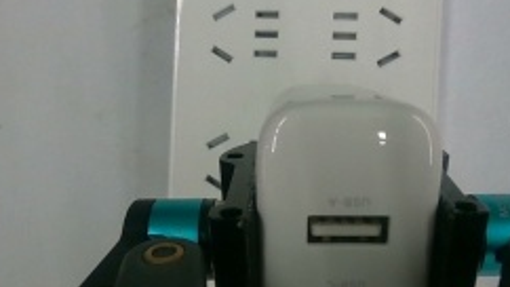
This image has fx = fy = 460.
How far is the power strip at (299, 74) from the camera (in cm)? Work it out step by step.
Real span ~ 8.5 cm
Edges: (175, 74), (439, 74)
Span in the image = 439 - 175 = 264 px
Distance from the camera = focal length * real span / span in the image = 460 * 8.5 / 264 = 14.8 cm
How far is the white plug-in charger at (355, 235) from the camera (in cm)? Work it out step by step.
Real span ~ 3.3 cm
Edges: (264, 235), (430, 235)
Span in the image = 430 - 264 = 166 px
Distance from the camera = focal length * real span / span in the image = 460 * 3.3 / 166 = 9.1 cm
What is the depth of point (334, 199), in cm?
8.8
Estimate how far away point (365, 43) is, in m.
0.145
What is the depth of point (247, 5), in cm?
14.8
